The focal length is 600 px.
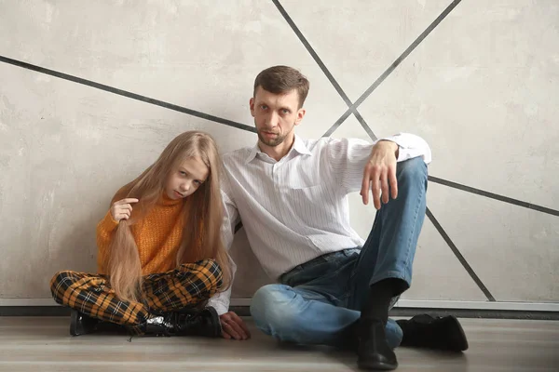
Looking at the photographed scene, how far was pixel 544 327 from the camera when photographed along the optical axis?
7.16 feet

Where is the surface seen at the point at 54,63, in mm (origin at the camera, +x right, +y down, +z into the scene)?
(-869, -473, 2314)

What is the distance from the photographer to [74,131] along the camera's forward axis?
7.64 ft

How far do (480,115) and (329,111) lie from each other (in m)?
0.61

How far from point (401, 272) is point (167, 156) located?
981mm

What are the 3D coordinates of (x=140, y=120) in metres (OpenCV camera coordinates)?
(-0.55, -0.26, 2.35)

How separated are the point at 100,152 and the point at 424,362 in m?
1.45

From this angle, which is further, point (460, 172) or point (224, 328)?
point (460, 172)

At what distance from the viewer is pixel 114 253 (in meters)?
2.04

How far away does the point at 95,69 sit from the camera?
7.64 feet

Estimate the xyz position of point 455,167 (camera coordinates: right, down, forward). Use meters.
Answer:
(0.70, -0.07, 2.40)

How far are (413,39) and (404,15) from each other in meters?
0.10

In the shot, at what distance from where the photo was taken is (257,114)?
209cm

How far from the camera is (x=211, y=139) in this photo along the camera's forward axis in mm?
2174

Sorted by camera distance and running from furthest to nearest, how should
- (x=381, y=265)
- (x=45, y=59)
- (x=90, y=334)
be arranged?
(x=45, y=59)
(x=90, y=334)
(x=381, y=265)

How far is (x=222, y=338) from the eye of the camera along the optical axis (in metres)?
1.95

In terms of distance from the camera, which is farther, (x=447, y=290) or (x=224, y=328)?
(x=447, y=290)

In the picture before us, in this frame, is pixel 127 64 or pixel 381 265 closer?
pixel 381 265

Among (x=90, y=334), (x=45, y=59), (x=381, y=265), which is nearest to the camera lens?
(x=381, y=265)

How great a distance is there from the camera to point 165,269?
215 centimetres

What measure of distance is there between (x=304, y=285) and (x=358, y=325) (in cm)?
32

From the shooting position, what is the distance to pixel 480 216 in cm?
240

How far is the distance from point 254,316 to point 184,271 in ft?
1.29
